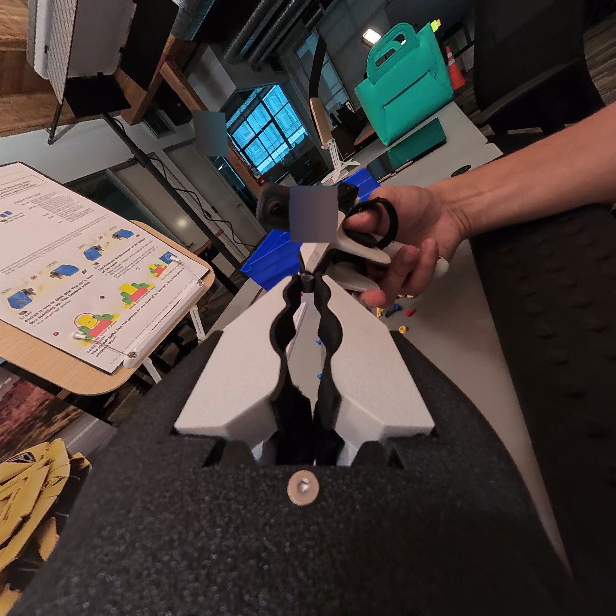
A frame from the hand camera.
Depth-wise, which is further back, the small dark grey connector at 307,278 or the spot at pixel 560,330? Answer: spot at pixel 560,330
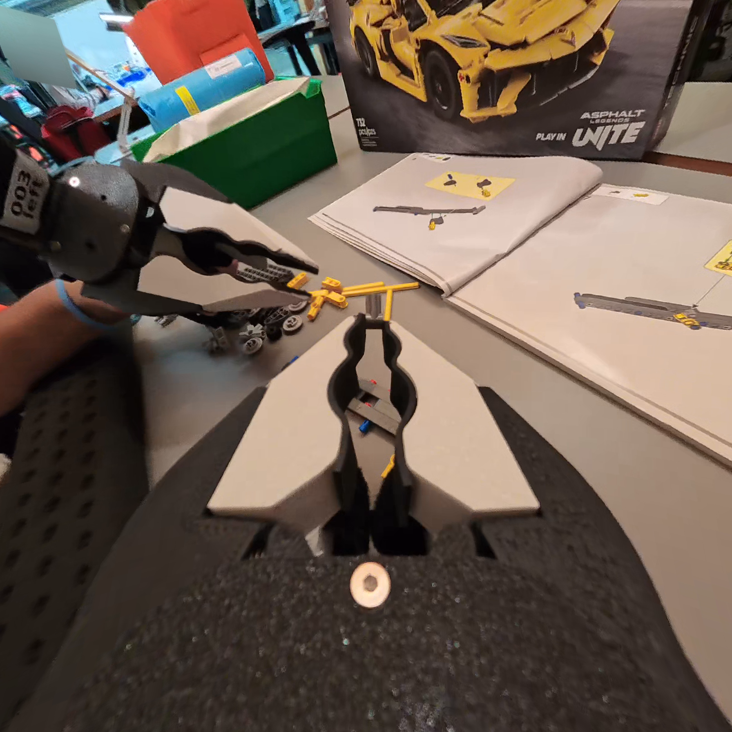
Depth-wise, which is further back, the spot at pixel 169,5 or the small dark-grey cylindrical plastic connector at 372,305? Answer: spot at pixel 169,5
